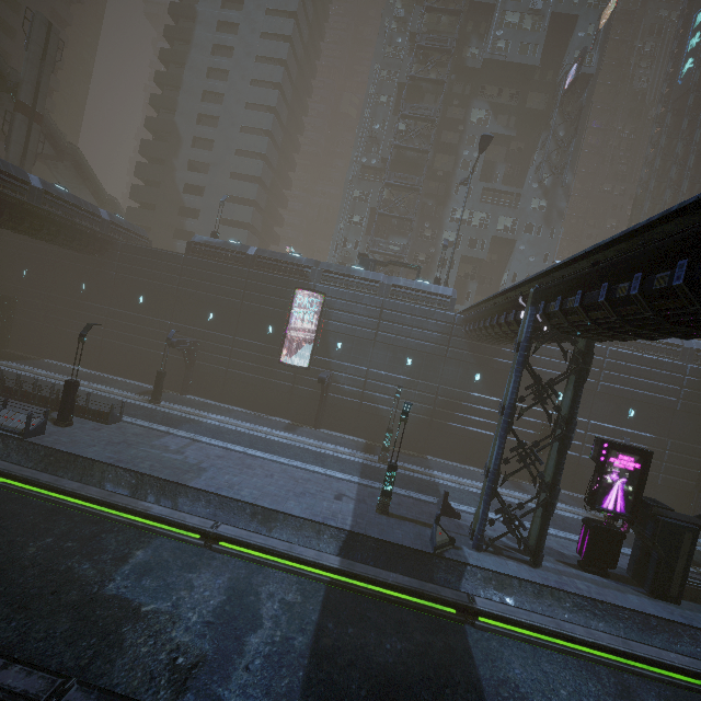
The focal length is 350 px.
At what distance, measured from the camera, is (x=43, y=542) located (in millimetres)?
11859

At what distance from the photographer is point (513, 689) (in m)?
10.4

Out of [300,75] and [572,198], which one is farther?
[572,198]

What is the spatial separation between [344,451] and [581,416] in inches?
763

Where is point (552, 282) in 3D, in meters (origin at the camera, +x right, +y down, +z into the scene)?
(7.86, -2.66, 13.63)

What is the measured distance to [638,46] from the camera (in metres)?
63.7

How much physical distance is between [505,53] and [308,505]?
164 feet

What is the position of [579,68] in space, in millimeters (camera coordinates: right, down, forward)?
(23262, -28592, 35531)

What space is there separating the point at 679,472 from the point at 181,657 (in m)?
35.1

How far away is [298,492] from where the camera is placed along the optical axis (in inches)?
682

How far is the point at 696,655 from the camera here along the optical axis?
43.3ft

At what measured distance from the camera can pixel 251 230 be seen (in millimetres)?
48594

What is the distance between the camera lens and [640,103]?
63.5 meters

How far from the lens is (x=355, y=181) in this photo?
4362cm

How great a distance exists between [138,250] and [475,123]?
132 ft

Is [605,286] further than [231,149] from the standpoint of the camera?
No

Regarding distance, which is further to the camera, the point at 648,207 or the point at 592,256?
the point at 648,207

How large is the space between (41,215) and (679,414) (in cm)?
4986

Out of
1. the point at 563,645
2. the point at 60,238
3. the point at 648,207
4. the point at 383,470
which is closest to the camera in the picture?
the point at 563,645

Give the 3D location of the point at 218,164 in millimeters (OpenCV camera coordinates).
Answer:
(-17063, -24001, 45312)

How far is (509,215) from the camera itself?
138ft

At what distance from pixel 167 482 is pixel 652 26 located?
102 m

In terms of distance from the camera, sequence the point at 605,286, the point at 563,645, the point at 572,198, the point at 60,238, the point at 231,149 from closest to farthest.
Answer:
the point at 605,286, the point at 563,645, the point at 60,238, the point at 231,149, the point at 572,198
